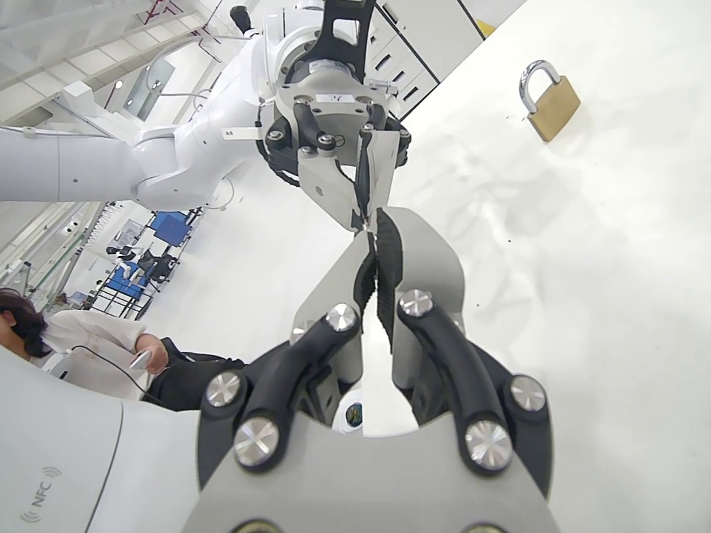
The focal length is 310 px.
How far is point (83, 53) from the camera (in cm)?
433.7
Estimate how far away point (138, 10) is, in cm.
474.9
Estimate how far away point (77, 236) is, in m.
4.71
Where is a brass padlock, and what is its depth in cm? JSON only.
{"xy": [559, 104], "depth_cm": 26.5}
